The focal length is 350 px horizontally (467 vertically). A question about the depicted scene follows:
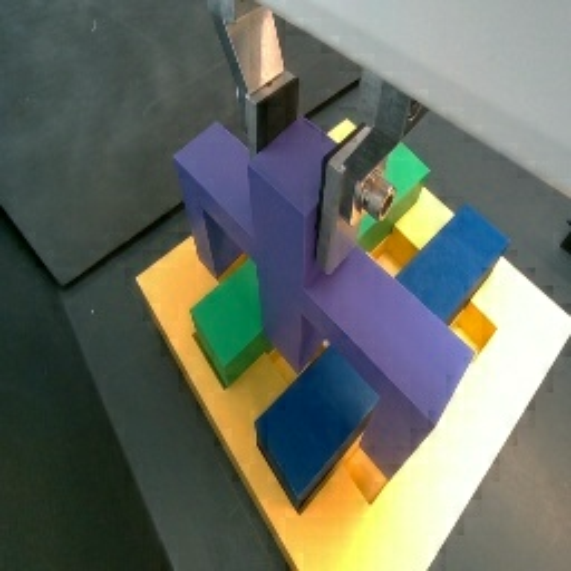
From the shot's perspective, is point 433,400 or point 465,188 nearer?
point 433,400

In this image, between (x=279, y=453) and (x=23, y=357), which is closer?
(x=279, y=453)

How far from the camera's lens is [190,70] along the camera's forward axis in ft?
1.161

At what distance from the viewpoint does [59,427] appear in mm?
215

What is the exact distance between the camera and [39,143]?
299 mm

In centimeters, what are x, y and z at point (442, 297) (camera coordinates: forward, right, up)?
(22.3, 10.5, -0.5)

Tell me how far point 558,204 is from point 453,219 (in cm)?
21.4

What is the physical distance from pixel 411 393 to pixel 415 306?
0.029 metres

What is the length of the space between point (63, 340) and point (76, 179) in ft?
0.365

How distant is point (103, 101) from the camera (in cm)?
31.9

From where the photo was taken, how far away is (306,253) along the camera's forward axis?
134 millimetres

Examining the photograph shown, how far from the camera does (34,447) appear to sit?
18.6 centimetres

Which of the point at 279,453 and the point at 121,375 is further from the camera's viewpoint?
the point at 121,375

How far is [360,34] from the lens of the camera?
0.074 meters

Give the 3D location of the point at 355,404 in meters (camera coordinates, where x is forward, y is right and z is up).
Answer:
(0.193, 0.042, -0.048)

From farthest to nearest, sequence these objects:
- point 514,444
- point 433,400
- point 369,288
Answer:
1. point 514,444
2. point 369,288
3. point 433,400

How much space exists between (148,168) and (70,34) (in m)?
0.103

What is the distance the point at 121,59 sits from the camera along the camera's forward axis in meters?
0.323

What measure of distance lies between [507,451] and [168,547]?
0.252m

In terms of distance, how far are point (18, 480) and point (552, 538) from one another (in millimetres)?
324

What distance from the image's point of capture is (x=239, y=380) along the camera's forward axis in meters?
0.229

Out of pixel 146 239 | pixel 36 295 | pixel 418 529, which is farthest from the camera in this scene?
pixel 146 239

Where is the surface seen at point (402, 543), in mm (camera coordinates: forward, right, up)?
(188, 67, -104)
